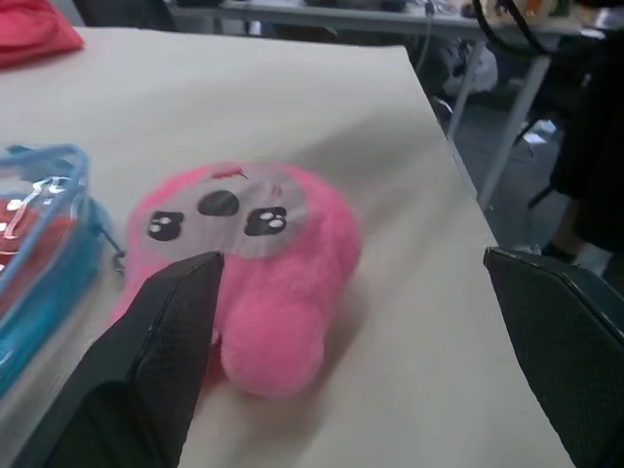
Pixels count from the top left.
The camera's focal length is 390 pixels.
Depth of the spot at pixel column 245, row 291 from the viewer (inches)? 5.1 inches
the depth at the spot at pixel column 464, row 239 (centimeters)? 23.2 centimeters
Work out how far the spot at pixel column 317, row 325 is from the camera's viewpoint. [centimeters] 13.1 centimeters
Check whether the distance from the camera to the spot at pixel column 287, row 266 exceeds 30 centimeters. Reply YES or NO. NO
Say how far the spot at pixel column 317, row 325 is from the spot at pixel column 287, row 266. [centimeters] 2.2 centimeters
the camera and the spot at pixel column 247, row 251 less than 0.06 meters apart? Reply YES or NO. NO
